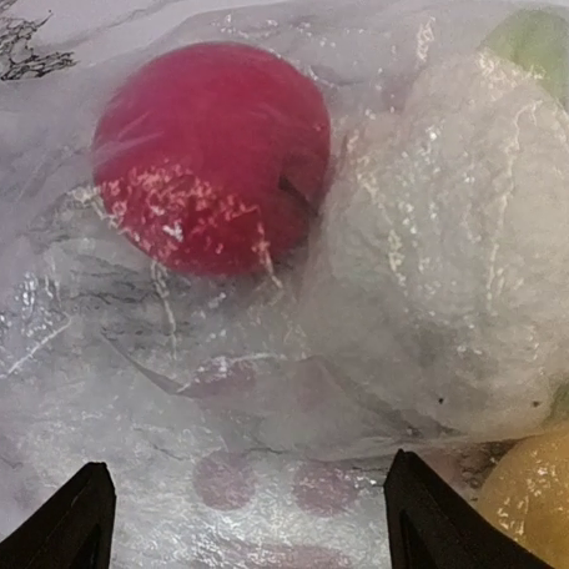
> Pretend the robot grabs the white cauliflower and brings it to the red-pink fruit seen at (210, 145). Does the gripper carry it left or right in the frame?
Left
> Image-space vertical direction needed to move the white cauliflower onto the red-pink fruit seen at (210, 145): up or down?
Up
